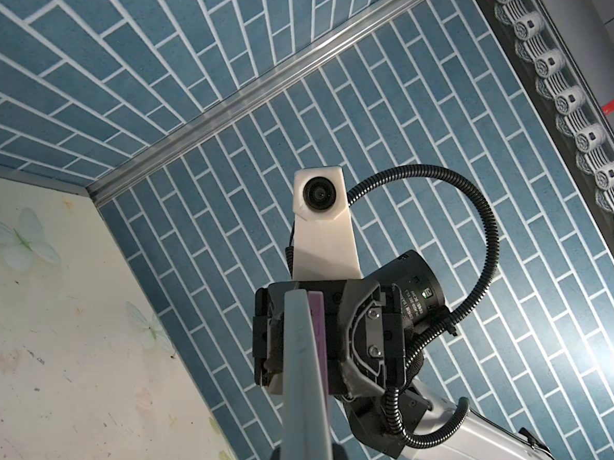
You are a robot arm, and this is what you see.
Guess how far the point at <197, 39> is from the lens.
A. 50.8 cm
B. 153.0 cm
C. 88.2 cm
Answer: A
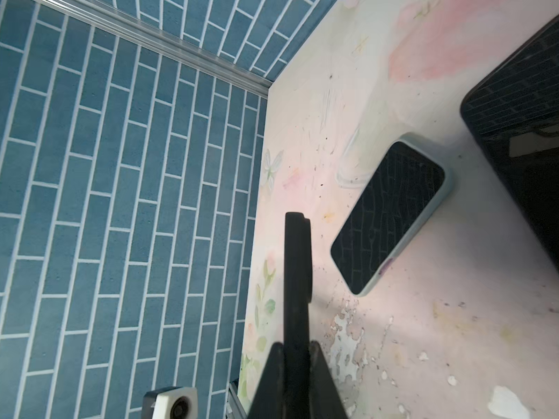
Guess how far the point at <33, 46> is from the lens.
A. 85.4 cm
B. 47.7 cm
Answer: B
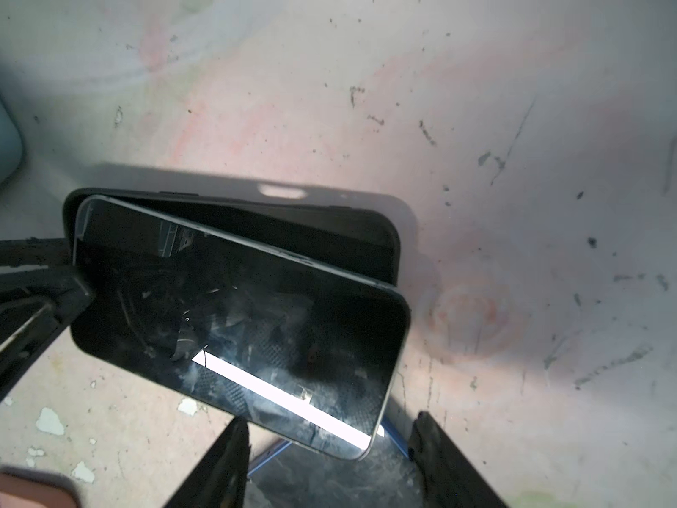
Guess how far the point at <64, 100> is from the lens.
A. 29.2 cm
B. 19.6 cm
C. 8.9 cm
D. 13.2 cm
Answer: D
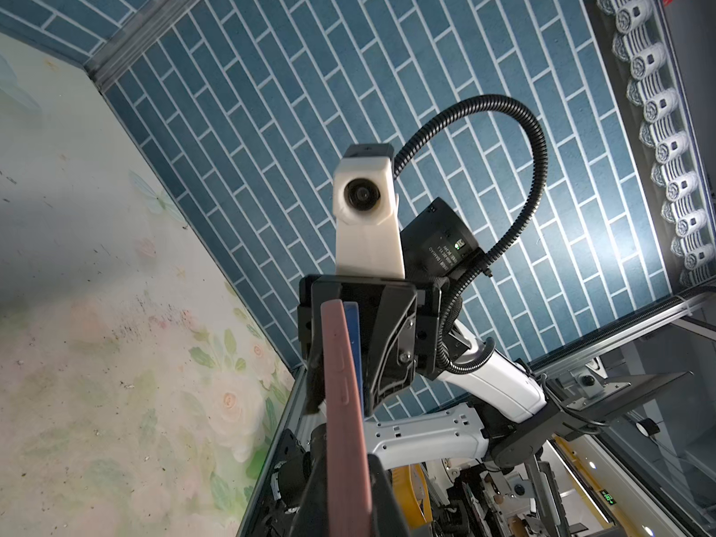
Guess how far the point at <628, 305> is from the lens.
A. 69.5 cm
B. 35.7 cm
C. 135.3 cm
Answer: A
